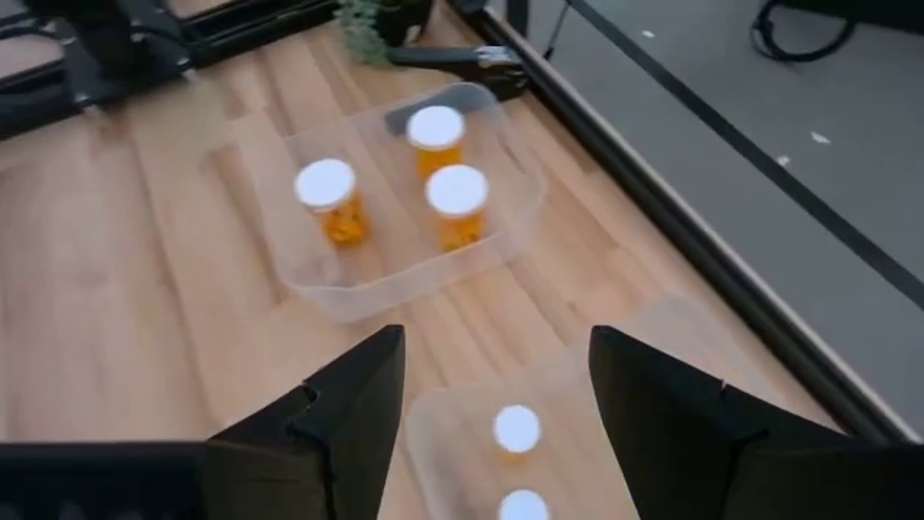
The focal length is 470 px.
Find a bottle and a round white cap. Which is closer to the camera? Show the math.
Bottle: pixel (325, 181), depth ≈ 35.8 cm
Round white cap: pixel (517, 431), depth ≈ 26.8 cm
Comparison: 26.8 < 35.8
Closer to the camera: round white cap
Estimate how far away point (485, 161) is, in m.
0.45
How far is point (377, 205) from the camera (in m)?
0.43
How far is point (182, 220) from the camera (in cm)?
43.4
